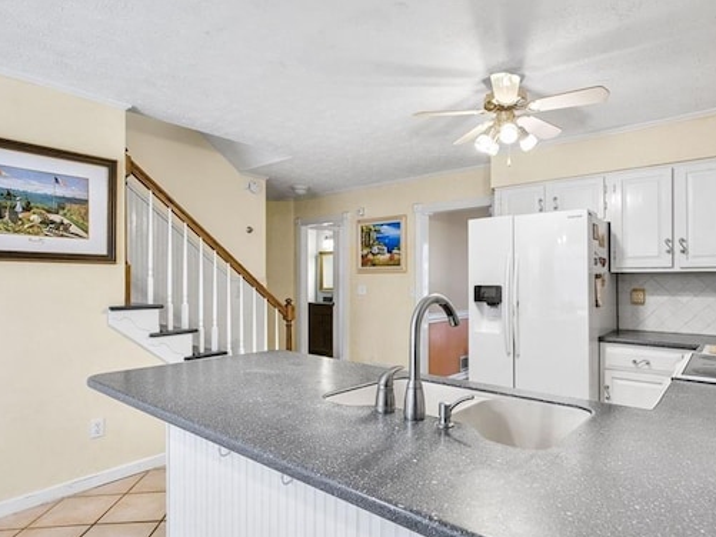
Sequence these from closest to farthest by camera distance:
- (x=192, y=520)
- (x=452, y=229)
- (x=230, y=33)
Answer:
(x=192, y=520) < (x=230, y=33) < (x=452, y=229)

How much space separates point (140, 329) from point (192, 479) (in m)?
1.49

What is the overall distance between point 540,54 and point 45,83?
8.34ft

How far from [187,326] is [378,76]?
2.05 meters

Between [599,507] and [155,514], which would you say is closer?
[599,507]

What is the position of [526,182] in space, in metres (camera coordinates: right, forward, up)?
(1.31, 3.45, 0.67)

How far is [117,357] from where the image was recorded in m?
2.83

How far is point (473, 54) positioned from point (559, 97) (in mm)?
448

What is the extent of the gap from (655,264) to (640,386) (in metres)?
0.81

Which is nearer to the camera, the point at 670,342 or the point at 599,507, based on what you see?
the point at 599,507

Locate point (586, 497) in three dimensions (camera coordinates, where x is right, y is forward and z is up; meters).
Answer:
(0.37, 0.70, -0.37)

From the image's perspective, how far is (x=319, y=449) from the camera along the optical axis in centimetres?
97

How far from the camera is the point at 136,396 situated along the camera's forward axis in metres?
1.42

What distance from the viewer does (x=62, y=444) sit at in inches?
103

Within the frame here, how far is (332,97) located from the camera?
266cm

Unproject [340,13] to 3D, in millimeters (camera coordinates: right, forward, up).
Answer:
(-61, 1826, 1003)

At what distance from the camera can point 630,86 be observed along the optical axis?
2364 mm

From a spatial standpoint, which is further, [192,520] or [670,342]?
[670,342]

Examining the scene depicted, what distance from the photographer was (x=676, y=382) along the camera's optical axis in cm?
163

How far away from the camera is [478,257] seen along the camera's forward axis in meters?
3.21

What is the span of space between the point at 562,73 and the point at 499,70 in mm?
333

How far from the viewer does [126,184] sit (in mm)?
3015

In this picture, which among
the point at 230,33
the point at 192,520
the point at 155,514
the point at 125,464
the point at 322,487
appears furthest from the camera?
the point at 125,464
